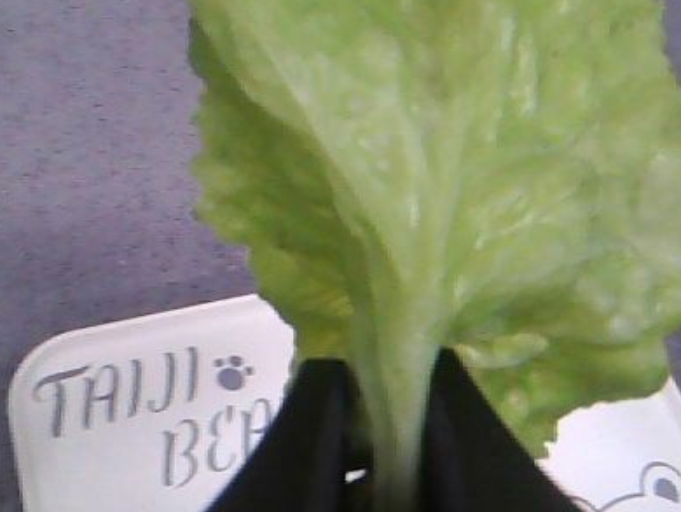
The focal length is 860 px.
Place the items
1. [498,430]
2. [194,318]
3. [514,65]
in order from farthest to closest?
[194,318], [514,65], [498,430]

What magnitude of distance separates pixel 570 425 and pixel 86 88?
35.6cm

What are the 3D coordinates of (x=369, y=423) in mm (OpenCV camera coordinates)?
(4, 20, 106)

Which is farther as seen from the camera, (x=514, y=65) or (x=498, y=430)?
(x=514, y=65)

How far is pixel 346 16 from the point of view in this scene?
0.112 metres

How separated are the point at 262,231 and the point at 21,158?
406 mm

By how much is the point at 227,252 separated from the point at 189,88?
4.79 inches

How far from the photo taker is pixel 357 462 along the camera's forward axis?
4.28 inches

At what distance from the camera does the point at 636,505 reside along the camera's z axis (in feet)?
1.661

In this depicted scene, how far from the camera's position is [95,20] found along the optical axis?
0.559 metres

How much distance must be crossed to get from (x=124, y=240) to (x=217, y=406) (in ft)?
0.356

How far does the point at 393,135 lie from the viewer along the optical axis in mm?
109

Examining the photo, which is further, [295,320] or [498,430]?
[295,320]

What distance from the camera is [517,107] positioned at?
12.0 cm

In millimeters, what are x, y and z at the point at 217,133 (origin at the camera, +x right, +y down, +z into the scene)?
(-18, -18, 124)

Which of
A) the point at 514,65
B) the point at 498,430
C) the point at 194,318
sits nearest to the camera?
the point at 498,430

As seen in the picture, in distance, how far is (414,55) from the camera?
0.117 m

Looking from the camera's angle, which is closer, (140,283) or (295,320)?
(295,320)

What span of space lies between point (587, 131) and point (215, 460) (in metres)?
0.348

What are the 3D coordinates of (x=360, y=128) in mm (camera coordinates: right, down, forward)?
(3, -16, 108)

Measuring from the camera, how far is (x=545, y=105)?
12.4 centimetres

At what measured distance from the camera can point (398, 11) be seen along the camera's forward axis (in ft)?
0.395

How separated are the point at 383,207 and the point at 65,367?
363 mm
